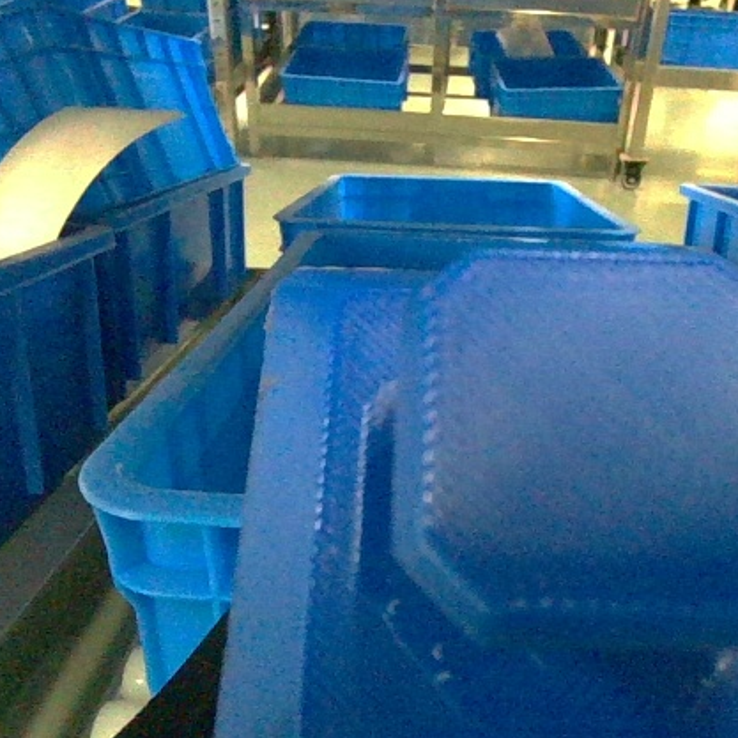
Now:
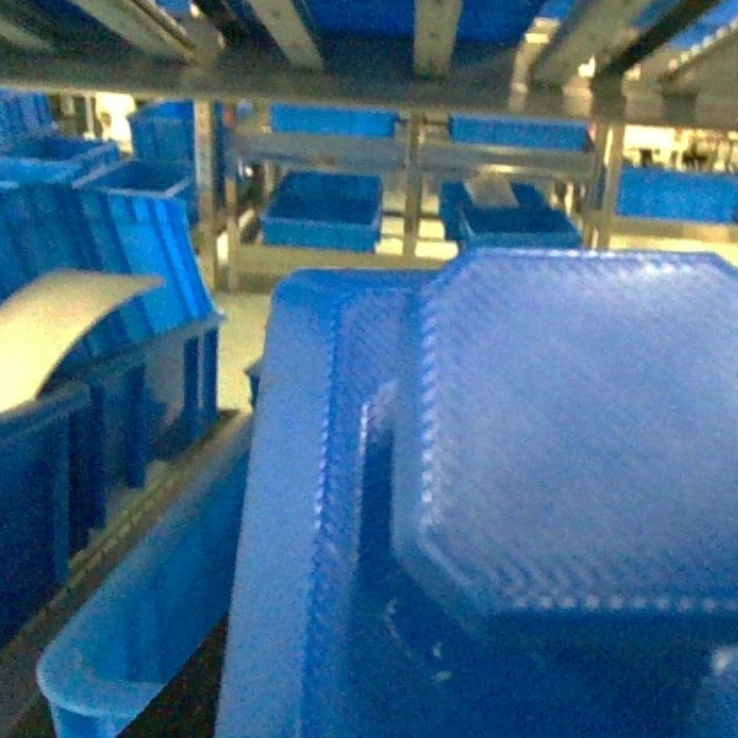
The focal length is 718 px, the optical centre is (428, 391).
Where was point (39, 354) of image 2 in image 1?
[59, 194]
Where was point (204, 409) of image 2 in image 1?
[232, 267]
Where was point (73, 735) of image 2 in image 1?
[119, 537]
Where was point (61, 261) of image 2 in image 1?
[73, 98]
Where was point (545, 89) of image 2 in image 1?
out of view
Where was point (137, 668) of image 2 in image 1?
[182, 480]
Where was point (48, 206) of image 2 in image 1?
[53, 35]
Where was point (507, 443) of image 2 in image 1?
moved
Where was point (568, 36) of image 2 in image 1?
out of view
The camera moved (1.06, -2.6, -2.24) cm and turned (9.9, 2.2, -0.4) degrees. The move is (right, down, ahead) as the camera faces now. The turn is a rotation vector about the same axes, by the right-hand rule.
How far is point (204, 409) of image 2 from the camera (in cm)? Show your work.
Match in image 1: (232, 267)
Lens distortion: small
Corrected for the turn = (232, 267) rotated by (-9.9, -2.2, 0.4) degrees = (206, 390)
Disparity in y = 390 - 409 = -19 px
Pixels from centre = 390 - 391 = -1 px
Depth = (focal length * move down - pixels from centre * move ahead) / disparity = (718 * (-2.6) - (-1) * (-2.24)) / (-19) = (-1866.8 - 2.24) / (-19) = -1869.04 / (-19) = 98.4 cm
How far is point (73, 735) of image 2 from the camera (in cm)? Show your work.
Match in image 1: (119, 537)
Lens distortion: small
Corrected for the turn = (119, 537) rotated by (-9.9, -2.2, 0.4) degrees = (67, 674)
Disparity in y = 674 - 735 = -61 px
Pixels from centre = 674 - 391 = 283 px
Depth = (focal length * move down - pixels from centre * move ahead) / disparity = (718 * (-2.6) - 283 * (-2.24)) / (-61) = (-1866.8 - (-633.92)) / (-61) = -1232.88 / (-61) = 20.2 cm
